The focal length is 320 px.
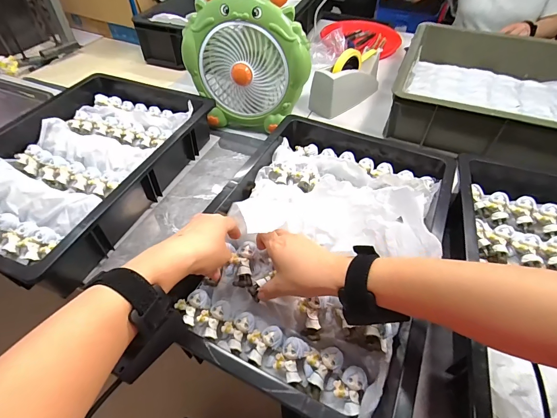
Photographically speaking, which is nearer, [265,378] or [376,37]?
[265,378]

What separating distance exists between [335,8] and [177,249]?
2.234 m

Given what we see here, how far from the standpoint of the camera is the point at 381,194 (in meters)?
0.405

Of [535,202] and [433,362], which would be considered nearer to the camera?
[433,362]

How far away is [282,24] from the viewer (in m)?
0.564

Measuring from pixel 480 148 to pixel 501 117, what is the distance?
7.5 cm

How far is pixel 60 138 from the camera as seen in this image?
593 millimetres

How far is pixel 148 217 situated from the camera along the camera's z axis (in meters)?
0.552

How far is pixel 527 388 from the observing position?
33.9 centimetres

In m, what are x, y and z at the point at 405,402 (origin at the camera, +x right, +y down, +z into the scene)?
(0.120, 0.184, 0.301)

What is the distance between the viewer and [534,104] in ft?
2.281

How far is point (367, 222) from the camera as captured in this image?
15.89 inches

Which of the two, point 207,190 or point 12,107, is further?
point 12,107

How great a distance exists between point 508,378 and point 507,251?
0.192 m

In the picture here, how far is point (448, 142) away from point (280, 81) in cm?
36.8

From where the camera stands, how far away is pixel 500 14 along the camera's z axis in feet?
3.330

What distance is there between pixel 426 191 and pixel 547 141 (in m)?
0.265

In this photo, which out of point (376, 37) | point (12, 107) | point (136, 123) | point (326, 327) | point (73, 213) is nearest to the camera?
point (326, 327)

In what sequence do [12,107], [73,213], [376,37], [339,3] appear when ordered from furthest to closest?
1. [339,3]
2. [376,37]
3. [12,107]
4. [73,213]

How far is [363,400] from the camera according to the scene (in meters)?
0.348

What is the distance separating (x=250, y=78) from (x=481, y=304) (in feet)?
1.780

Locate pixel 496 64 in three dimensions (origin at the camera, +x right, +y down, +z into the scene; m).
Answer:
(0.538, -0.358, 0.783)

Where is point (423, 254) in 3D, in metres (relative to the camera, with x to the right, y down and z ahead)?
(0.159, 0.050, 0.348)
